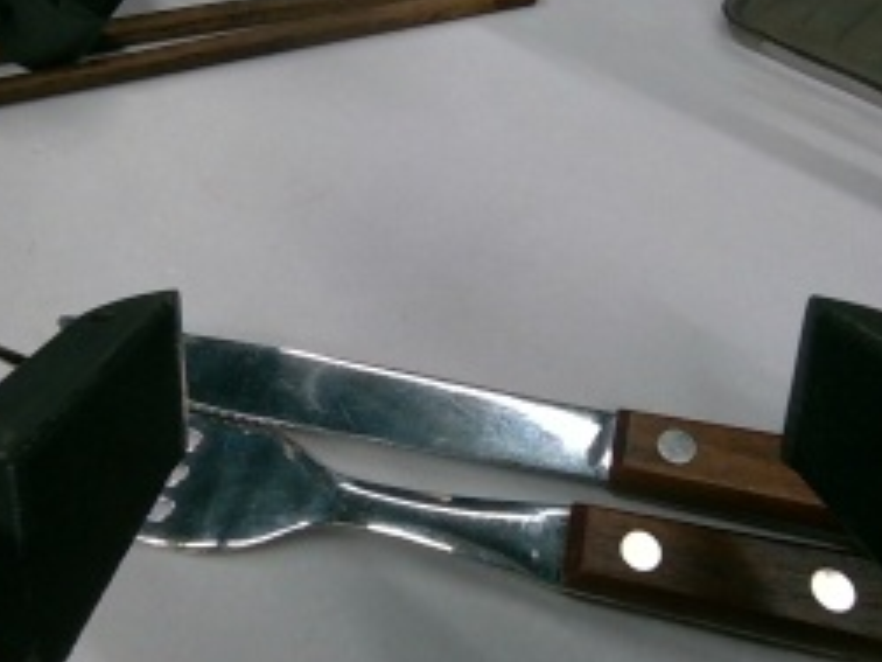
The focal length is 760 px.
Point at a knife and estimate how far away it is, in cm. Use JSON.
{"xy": [694, 464], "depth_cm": 12.0}
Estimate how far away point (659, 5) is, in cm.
20.3
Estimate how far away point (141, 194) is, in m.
0.175
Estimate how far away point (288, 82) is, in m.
0.194
